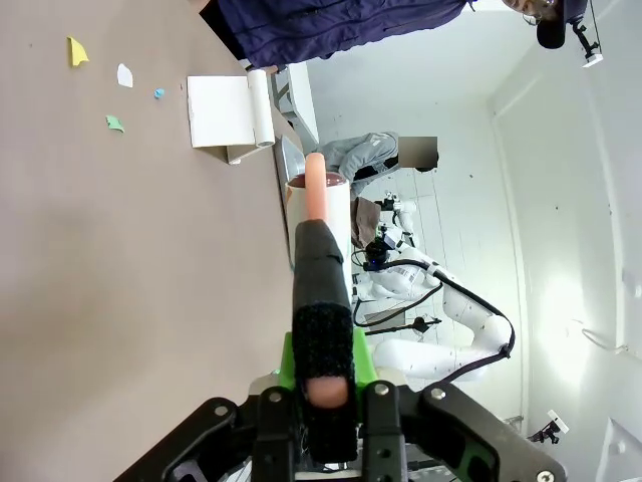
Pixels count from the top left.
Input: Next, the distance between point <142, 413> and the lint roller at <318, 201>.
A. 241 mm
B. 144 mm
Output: A. 241 mm
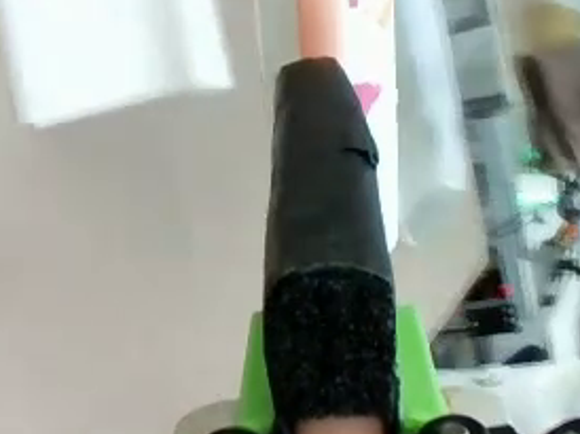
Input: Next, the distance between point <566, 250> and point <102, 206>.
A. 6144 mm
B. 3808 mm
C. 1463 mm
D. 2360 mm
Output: D. 2360 mm
